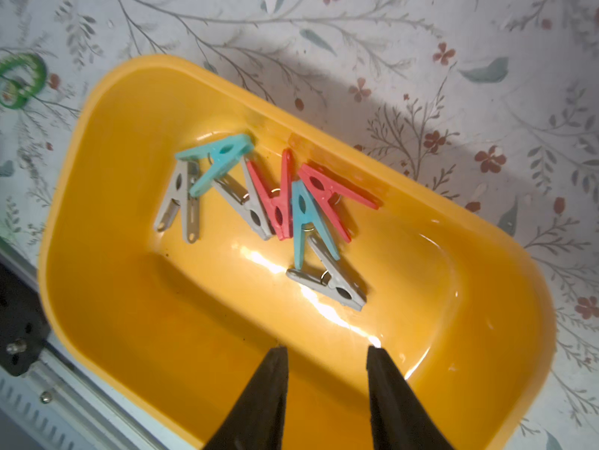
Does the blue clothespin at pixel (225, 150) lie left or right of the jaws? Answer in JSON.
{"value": "left"}
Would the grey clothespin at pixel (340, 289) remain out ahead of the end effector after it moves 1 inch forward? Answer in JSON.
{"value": true}
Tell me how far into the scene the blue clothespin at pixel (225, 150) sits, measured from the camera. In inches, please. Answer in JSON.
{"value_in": 6.9}
